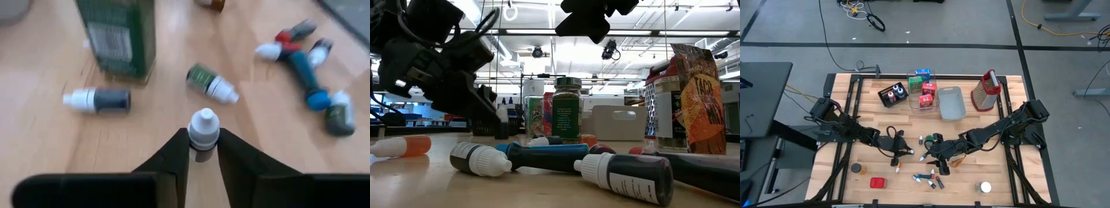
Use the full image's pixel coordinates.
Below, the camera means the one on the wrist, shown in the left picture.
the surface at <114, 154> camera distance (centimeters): 12.9
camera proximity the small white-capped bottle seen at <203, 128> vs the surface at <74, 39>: small white-capped bottle seen at <203, 128>
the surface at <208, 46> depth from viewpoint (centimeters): 21.6
